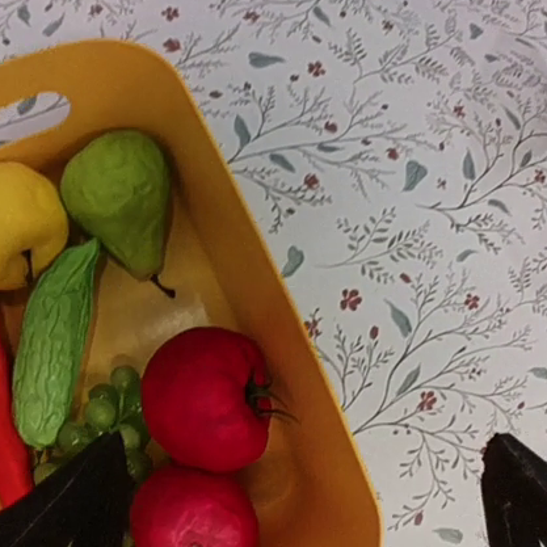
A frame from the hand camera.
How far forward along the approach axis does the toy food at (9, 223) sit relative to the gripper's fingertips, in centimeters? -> 12.7 centimeters ahead.
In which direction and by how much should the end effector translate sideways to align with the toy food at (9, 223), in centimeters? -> Just about 16.1 centimeters left.
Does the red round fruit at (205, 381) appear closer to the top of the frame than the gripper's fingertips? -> Yes.
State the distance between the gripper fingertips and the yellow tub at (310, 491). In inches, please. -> Distance is 6.9 inches.
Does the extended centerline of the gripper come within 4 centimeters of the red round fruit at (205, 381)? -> no
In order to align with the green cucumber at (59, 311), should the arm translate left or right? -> Left, as far as I can tell.
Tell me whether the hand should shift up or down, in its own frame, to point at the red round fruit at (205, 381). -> Go down.
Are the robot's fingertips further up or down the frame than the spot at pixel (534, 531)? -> The robot's fingertips are further up in the frame.
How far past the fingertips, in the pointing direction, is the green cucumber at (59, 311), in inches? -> I'd say 4.9 inches.
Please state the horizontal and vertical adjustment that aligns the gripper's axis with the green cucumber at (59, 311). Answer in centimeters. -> Move 14.0 centimeters left and 4.9 centimeters down.
